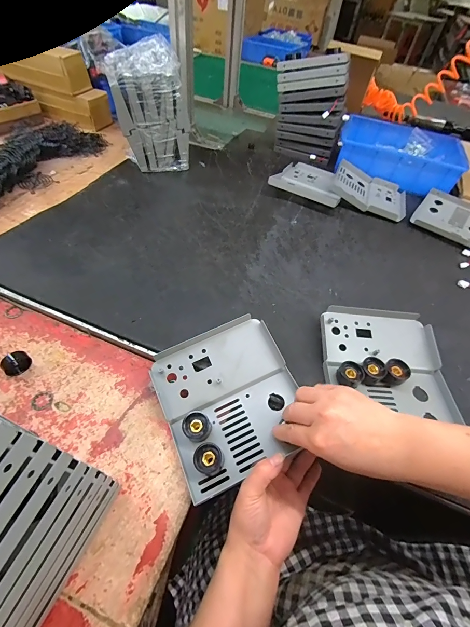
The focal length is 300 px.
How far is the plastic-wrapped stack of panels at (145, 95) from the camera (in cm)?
67.5
